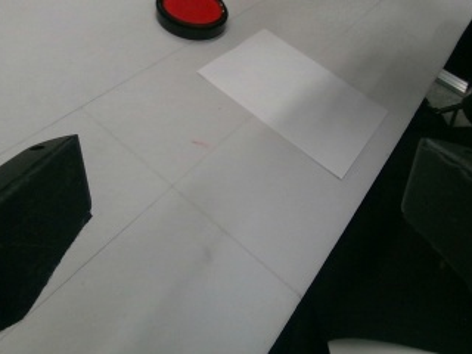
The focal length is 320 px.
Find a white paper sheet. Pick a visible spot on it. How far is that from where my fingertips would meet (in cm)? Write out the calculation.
Where the fingertips would meet: pixel (238, 163), depth ≈ 10.8 cm
White paper sheet: pixel (303, 101), depth ≈ 28.3 cm
Forward = object depth - fingertip depth = 28.3 - 10.8 = 17.5 cm
Right of the fingertips ≈ 6.5 cm
Down from the fingertips ≈ -6.3 cm
Straight-line distance = √(forward² + right² + down²) = √(17.5² + 6.5² + (-6.3)²) = 19.7 cm
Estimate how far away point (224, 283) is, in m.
0.19
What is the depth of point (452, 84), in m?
1.36
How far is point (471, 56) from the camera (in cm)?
115.2
